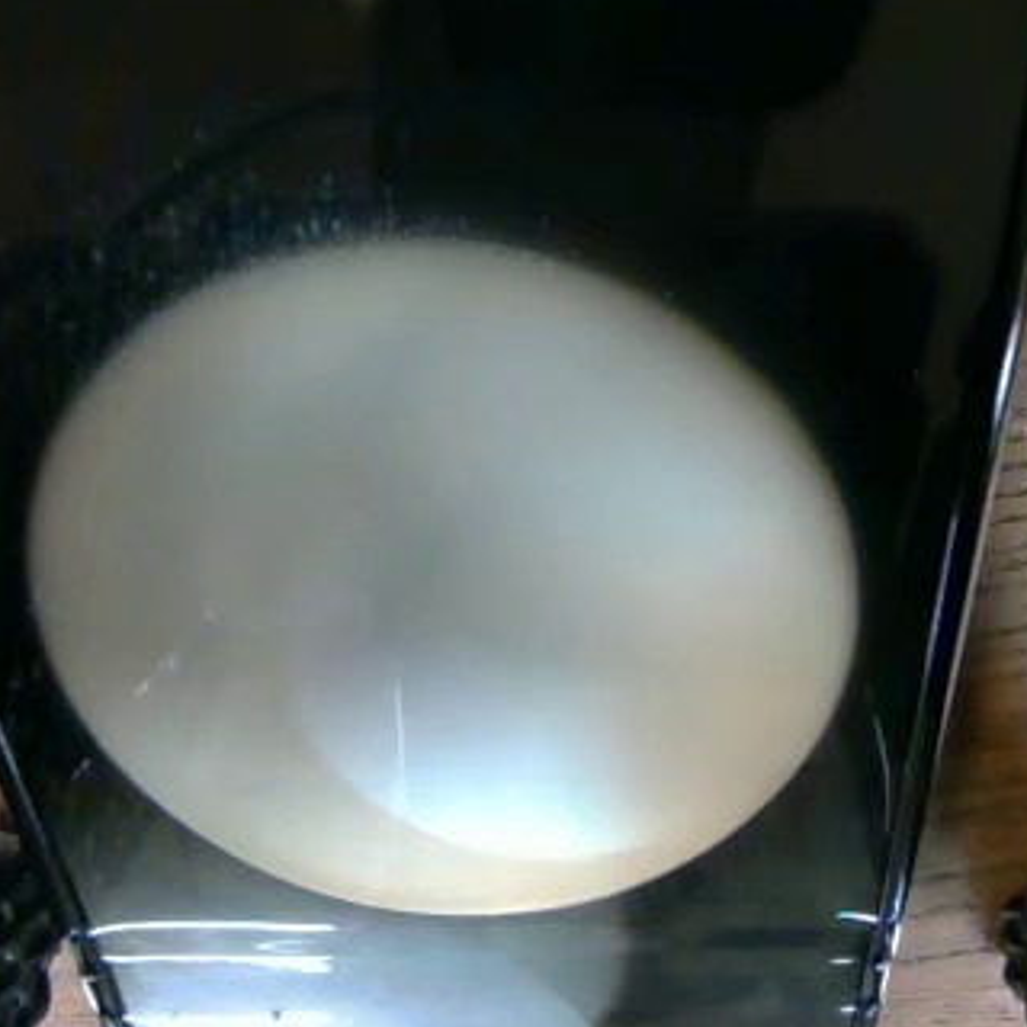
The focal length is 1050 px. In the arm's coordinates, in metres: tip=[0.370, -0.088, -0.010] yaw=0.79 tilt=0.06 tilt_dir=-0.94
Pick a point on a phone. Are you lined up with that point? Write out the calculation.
Phone: at (33, 136)
Where the gripper would land: (549, 906)
Offset right in the image ≈ -0.031 m
Offset up in the image ≈ 0.067 m
Image right, in the arm's axes = (cos(yaw), sin(yaw)) = (cos(0.79), sin(0.79)) = (0.704, 0.710)
Image up, in the arm's axes = (-sin(yaw), cos(yaw)) = (-0.710, 0.704)
Move = offset right × image right + offset up × image up = -0.031 × (0.704, 0.710) + 0.067 × (-0.710, 0.704) = (-0.069, 0.025) m
Target = tip + move = (0.370, -0.088) + (-0.069, 0.025) = (0.301, -0.063) m
Length of the move = √((-0.069)² + 0.025²) = 0.073 m
Lined up (within 0.02 m)? 0.073 ≥ 0.02, so no
